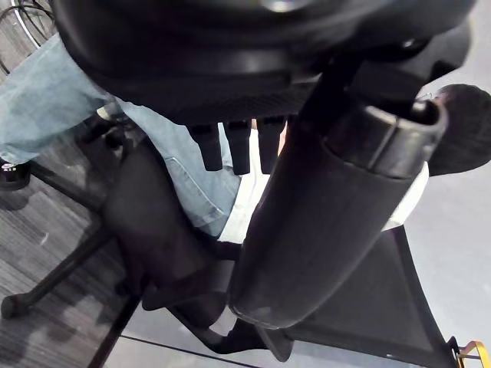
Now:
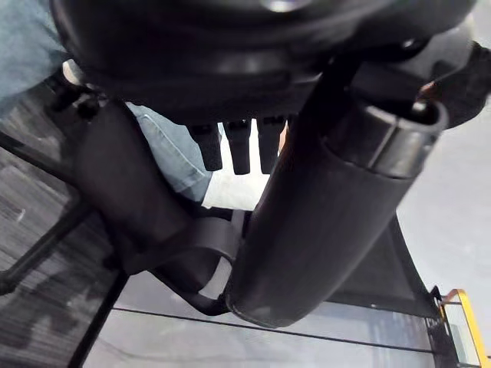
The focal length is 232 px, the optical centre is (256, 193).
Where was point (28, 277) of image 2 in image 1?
[43, 300]
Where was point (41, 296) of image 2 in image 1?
[53, 319]
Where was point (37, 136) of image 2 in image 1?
[67, 165]
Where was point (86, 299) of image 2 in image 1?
[95, 324]
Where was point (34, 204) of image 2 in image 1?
[58, 228]
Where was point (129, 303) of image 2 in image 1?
[136, 332]
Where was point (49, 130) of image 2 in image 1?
[77, 159]
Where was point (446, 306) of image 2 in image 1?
[465, 359]
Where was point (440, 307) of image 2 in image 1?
[458, 361]
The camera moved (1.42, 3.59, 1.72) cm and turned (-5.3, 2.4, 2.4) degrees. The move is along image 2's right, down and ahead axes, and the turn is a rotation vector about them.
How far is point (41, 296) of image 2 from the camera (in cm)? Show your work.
In image 1: (53, 319)
Lens distortion: small
Without the rotation = (53, 319) rotated by (5.3, -2.4, -2.4) degrees = (50, 305)
Disparity in x = 50 − 41 = 9 px, too small to triangulate
Estimated depth ≈ 65.2 cm
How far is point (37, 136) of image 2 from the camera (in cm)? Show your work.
In image 1: (67, 165)
Lens distortion: small
Without the rotation = (67, 165) rotated by (5.3, -2.4, -2.4) degrees = (46, 150)
Disparity in y = 150 − 136 = 14 px
Pixels from centre = 150 − 193 = -43 px
Depth = (focal length × move down − pixels from centre × move ahead) / disparity = (232 × 3.59 − (-43) × 1.72) / 14 = (832.88 − (-73.96)) / 14 = 906.84 / 14 = 64.8 cm
